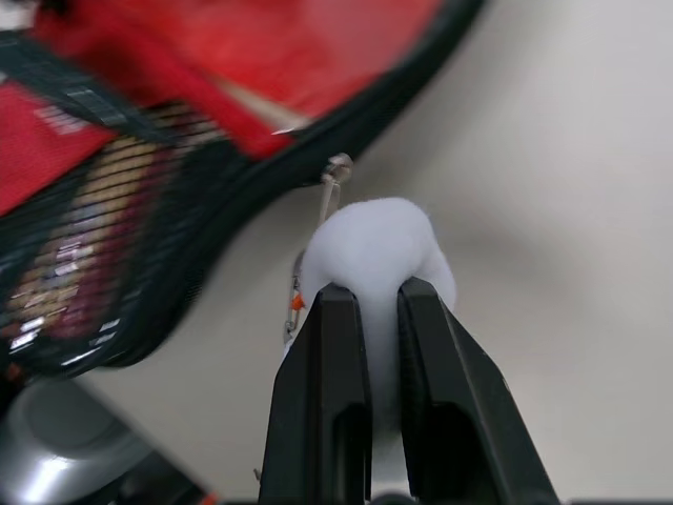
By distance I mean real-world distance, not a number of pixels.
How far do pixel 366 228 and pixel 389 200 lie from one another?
0.017 m

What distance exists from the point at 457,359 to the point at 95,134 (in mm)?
150

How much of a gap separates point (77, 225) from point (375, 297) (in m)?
0.130

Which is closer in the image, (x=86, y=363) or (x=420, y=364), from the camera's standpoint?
(x=420, y=364)

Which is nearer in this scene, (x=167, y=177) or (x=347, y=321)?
(x=347, y=321)

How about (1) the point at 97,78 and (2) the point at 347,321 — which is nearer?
(2) the point at 347,321

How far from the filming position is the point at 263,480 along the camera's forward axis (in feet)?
0.179

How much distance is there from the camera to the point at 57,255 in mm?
155

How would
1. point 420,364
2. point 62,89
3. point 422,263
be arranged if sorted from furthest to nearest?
point 62,89 > point 422,263 > point 420,364

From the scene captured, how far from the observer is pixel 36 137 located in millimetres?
153

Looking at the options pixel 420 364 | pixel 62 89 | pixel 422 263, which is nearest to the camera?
pixel 420 364

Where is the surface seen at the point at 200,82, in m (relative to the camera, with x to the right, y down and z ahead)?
(-0.049, -0.064, 0.156)

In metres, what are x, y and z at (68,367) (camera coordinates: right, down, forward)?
(-0.097, 0.043, 0.153)

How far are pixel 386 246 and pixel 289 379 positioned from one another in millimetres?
34

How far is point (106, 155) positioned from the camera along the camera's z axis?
0.505 feet

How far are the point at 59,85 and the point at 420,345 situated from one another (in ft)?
0.501

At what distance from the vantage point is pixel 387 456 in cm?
7.7

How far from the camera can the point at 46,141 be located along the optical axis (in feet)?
0.501

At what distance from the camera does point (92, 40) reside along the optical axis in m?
0.155

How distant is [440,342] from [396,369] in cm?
1.4

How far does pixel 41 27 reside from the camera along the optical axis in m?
0.157

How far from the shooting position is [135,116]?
0.146 meters

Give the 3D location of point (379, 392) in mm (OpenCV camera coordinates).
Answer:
(9, 26, 78)
